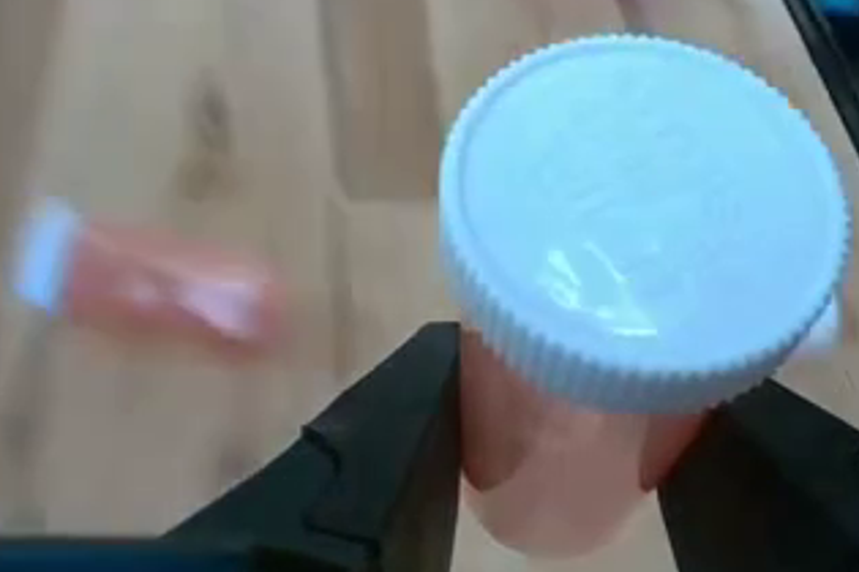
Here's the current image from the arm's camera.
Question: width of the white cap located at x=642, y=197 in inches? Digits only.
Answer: 1.1

